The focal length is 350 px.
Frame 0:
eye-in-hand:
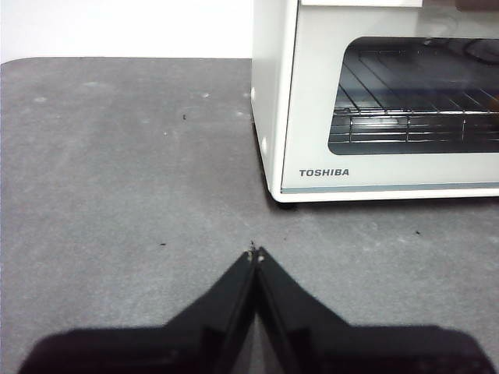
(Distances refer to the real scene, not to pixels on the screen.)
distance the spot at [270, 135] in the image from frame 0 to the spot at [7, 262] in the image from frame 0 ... 22.2 cm
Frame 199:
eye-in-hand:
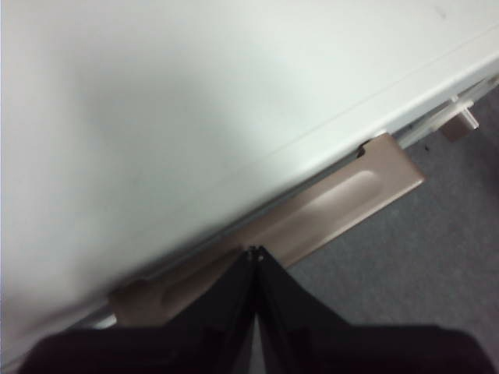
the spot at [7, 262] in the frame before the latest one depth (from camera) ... 26.5 cm
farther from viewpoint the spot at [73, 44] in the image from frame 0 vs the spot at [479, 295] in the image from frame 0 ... the spot at [73, 44] in the image from frame 0
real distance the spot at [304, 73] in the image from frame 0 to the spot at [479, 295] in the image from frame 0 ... 20.0 cm
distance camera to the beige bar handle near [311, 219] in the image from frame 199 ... 14.4 cm
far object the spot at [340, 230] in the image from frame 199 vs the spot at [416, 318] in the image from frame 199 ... the spot at [416, 318] in the image from frame 199
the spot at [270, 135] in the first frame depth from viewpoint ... 29.1 cm
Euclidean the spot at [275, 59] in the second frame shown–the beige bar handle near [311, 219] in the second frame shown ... 7.0 cm
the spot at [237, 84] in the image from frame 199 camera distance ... 14.9 cm
